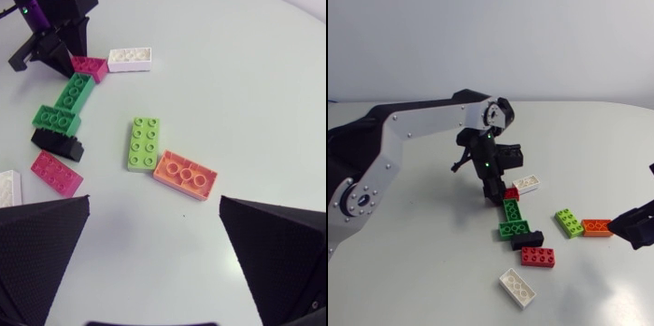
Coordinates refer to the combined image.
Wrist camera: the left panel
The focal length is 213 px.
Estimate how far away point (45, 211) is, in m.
0.07
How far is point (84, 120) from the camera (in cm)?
27.5
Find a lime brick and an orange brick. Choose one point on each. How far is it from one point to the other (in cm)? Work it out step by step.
Lime brick: pixel (145, 142), depth ≈ 23.9 cm
Orange brick: pixel (185, 173), depth ≈ 22.8 cm
Offset across the image ≈ 5.5 cm
Depth offset = 23.9 − 22.8 = 1.1 cm
Straight-line distance = √(offset across the image² + depth offset²) = √(5.5² + 1.1²) = 5.6 cm
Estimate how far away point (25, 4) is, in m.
0.17
